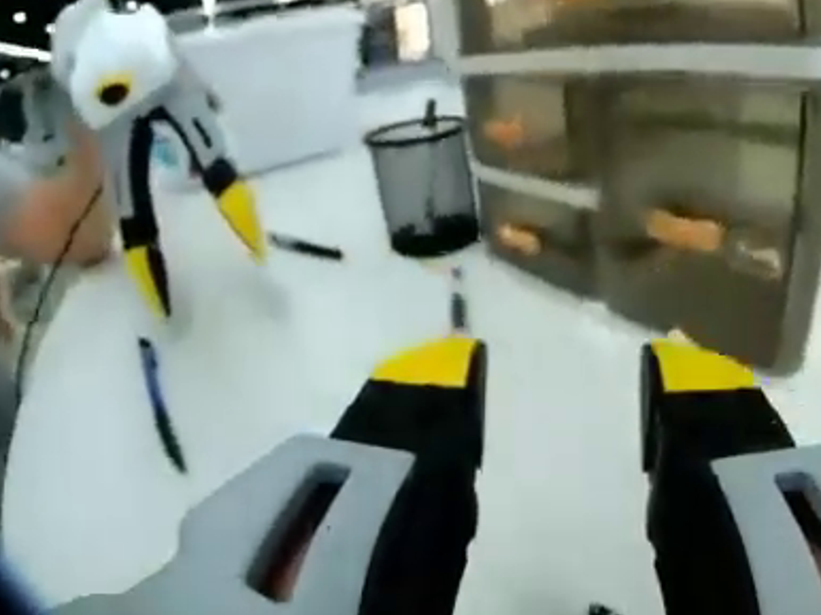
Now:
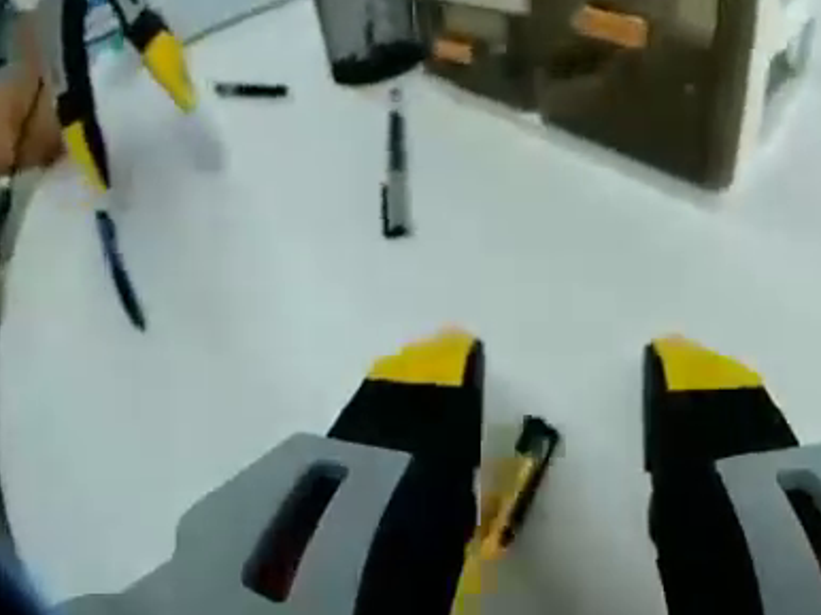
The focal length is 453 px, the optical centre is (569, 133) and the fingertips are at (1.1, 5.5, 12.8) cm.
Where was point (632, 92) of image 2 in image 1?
[704, 288]
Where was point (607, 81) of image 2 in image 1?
[677, 277]
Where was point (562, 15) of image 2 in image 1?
[632, 209]
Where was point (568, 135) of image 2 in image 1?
[635, 325]
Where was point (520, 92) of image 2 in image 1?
[585, 280]
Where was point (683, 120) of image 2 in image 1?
[756, 312]
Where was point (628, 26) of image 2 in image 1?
[702, 231]
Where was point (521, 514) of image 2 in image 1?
out of view
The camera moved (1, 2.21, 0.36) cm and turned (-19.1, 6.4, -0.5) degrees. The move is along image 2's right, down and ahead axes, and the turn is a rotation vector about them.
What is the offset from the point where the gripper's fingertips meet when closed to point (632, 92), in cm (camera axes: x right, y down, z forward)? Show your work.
Same point in image 1: (704, 288)
Lens distortion: too large to triangulate
Estimated depth ≈ 19.7 cm
Right of the camera = (x - centre x) * depth / focal length = (632 - 569) * 19.7 / 453 = 2.7 cm
Down from the camera = (y - centre y) * depth / focal length = (92 - 133) * 19.7 / 453 = -1.8 cm
From the fingertips = (right, down, depth) - fingertips = (2.7, -1.8, 19.7) - (1.1, 5.5, 12.8) = (1.6, -7.3, 6.9) cm
Between the fingers? no
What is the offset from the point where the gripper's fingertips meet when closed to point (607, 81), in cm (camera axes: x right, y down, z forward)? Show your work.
Same point in image 1: (677, 277)
Lens distortion: too large to triangulate
Estimated depth ≈ 20.4 cm
Right of the camera = (x - centre x) * depth / focal length = (607 - 569) * 20.4 / 453 = 1.7 cm
Down from the camera = (y - centre y) * depth / focal length = (81 - 133) * 20.4 / 453 = -2.3 cm
From the fingertips = (right, down, depth) - fingertips = (1.7, -2.3, 20.4) - (1.1, 5.5, 12.8) = (0.6, -7.8, 7.6) cm
Between the fingers? no
